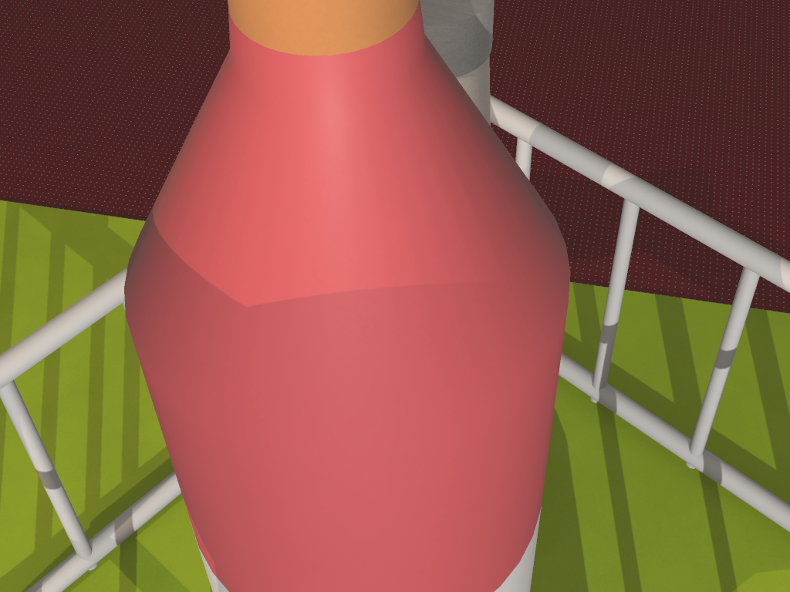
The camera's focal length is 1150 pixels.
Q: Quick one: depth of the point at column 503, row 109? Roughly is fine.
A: About 420 mm from the camera.
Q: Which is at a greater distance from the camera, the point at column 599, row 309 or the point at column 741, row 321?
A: The more distant is the point at column 599, row 309.
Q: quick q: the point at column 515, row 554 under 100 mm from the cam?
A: no
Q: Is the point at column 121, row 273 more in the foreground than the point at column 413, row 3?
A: no
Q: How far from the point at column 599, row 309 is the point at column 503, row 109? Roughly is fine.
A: ~137 mm
